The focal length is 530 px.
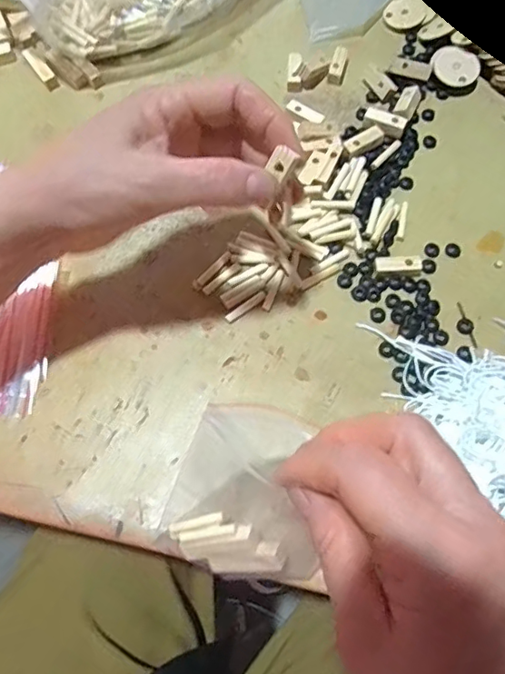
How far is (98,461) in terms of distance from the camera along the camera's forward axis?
312 mm

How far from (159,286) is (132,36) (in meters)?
0.222

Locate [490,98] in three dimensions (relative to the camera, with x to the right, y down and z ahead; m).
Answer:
(0.185, -0.185, 0.410)

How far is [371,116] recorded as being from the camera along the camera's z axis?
0.387m

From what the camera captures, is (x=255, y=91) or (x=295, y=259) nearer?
(x=255, y=91)

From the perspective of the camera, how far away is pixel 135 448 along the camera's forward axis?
1.033 ft

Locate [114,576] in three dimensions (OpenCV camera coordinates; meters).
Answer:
(-0.106, 0.185, 0.407)

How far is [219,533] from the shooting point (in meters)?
0.269

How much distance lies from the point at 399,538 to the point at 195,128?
206mm

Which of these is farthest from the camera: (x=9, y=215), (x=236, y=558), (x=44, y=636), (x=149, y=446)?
(x=44, y=636)

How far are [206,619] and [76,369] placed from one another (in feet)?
0.885

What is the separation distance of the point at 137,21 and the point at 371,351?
1.076 feet

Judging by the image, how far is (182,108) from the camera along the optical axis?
248 mm

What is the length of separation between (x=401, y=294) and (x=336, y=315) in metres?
0.046

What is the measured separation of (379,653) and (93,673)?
1.020ft

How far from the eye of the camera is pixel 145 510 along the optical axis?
298mm

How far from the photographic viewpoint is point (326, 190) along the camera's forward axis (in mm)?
371

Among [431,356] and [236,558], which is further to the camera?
[431,356]

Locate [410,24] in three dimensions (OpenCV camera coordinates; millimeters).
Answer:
(130, -257, 433)

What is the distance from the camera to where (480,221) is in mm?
368

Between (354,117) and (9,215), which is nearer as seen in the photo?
(9,215)

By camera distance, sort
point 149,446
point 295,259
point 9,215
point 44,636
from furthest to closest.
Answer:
point 44,636 > point 295,259 > point 149,446 > point 9,215

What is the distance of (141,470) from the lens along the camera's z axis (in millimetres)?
309
